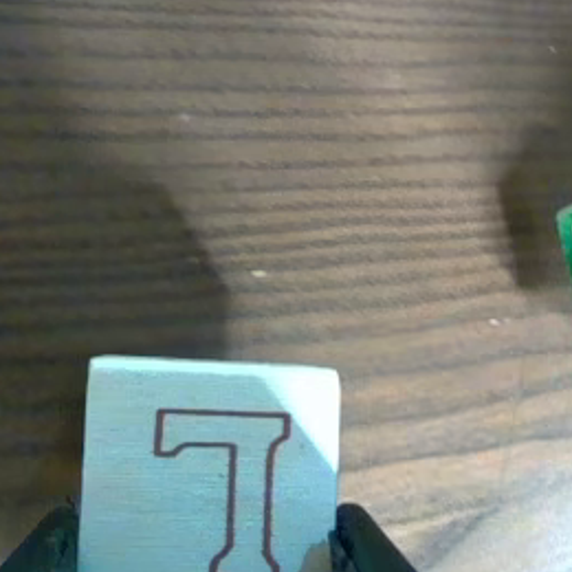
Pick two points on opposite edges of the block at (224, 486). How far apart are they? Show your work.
Physical size ≈ 3.0 cm
Edge pixels: (83, 479), (336, 492)
Size in pixels = √((336 − 83)² + (492 − 479)²) = 253 px
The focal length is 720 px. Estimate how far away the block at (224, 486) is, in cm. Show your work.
Depth = focal length × physical size / size in pixels = 720 × 3.0 / 253 = 8.5 cm
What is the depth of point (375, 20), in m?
0.150
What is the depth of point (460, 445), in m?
0.153
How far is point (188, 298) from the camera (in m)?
0.129
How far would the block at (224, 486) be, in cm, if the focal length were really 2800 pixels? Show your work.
Depth = focal length × physical size / size in pixels = 2800 × 3.0 / 253 = 33.2 cm
